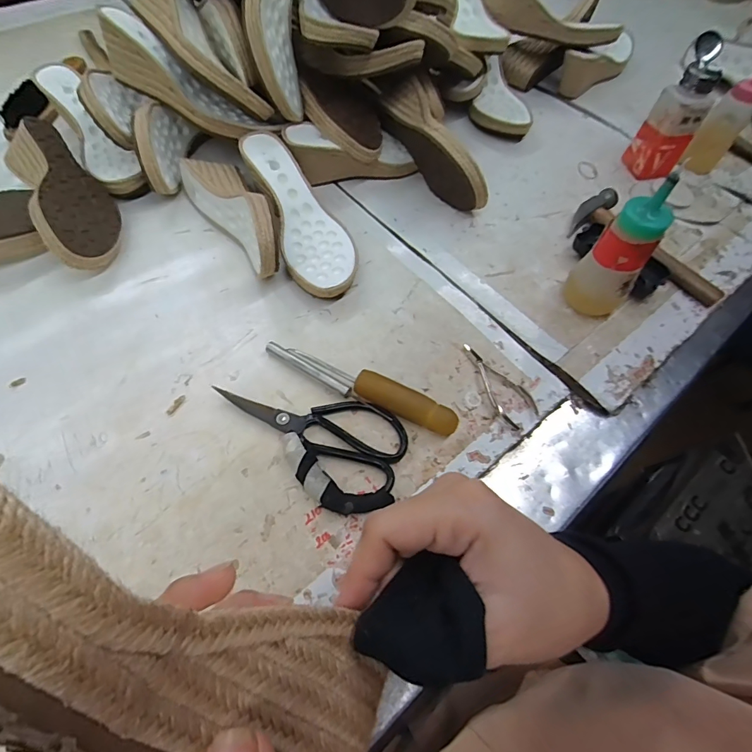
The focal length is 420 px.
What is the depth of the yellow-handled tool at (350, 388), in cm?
41.5
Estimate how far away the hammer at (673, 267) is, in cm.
52.2
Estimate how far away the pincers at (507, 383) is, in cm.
43.6
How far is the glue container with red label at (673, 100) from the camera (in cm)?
55.5
